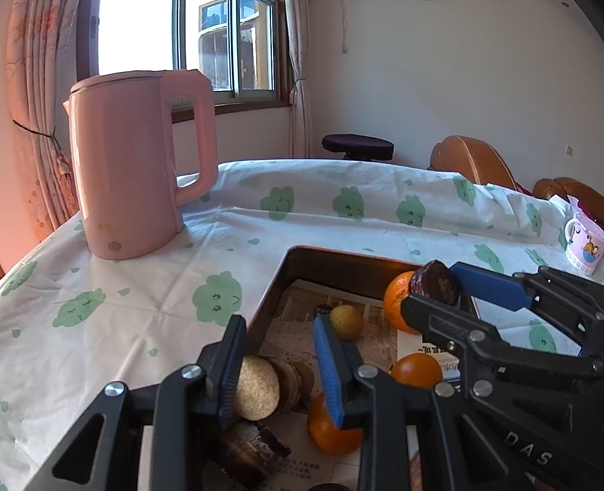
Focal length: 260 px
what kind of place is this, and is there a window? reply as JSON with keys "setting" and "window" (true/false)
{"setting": "indoor room", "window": true}
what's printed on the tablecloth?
It has green cloud-like shapes with little faces, plus small green marks, on white.
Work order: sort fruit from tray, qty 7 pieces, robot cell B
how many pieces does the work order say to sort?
The work order says 7 pieces.
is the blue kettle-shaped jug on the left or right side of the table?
The jug is pink, not blue, and it's on the left.
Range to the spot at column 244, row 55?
60 inches.
